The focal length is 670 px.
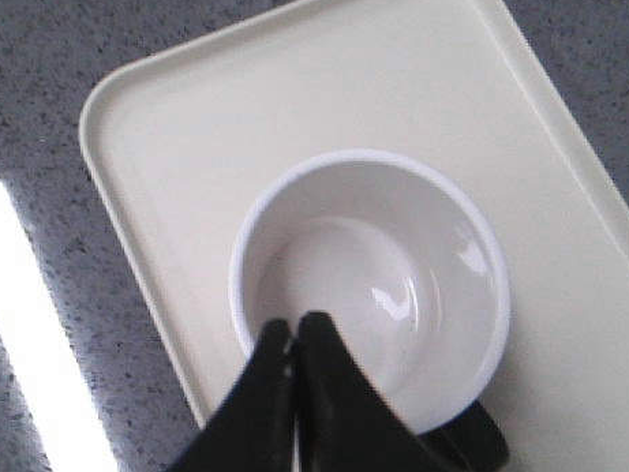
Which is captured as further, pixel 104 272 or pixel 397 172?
pixel 104 272

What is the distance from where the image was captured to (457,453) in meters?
0.24

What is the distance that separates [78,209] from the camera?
1.002ft

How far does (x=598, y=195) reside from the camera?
0.33m

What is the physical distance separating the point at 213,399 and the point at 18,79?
0.17 meters

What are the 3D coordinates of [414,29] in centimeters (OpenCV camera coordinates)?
(5.1, -10.6, 33.9)

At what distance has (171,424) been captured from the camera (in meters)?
0.29

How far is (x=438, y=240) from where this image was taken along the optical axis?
0.845 feet

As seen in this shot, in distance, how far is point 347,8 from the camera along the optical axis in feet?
1.10

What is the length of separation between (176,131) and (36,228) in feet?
0.25

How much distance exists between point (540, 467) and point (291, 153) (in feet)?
0.58

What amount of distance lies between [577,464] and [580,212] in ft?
0.37

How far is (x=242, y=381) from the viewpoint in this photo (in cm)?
9.2

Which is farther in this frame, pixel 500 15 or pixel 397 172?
pixel 500 15

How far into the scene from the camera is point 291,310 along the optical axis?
29.7cm

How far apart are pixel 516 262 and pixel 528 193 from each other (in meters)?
0.04

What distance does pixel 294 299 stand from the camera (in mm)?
298

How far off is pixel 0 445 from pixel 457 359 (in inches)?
7.50

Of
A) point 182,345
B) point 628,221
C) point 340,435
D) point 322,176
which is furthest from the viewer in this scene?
point 628,221

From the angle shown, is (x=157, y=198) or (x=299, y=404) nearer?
(x=299, y=404)

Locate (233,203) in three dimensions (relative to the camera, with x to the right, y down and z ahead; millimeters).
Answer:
(-37, -15, 311)

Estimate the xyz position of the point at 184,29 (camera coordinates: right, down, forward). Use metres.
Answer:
(-0.065, -0.103, 0.328)

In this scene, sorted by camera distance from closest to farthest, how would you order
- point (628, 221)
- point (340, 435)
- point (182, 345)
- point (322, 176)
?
point (340, 435), point (322, 176), point (182, 345), point (628, 221)
